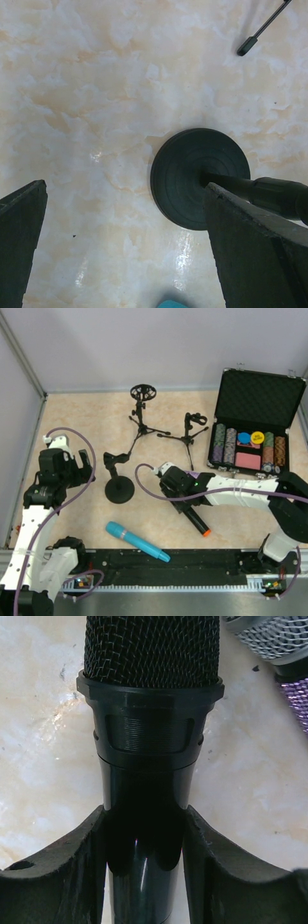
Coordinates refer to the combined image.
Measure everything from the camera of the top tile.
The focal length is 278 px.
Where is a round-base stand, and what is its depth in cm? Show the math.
Pixel: (198, 176)
Opposite edges: (162, 213), (227, 136)
Apparent size = sqrt((227 - 162)^2 + (213 - 136)^2) = 101 px
Physical size ≈ 10.8 cm
Distance = focal length * physical size / apparent size = 278 * 10.8 / 101 = 29.7 cm
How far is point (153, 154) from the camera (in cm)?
29.7
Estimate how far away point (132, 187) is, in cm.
29.4
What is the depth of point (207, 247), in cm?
30.8
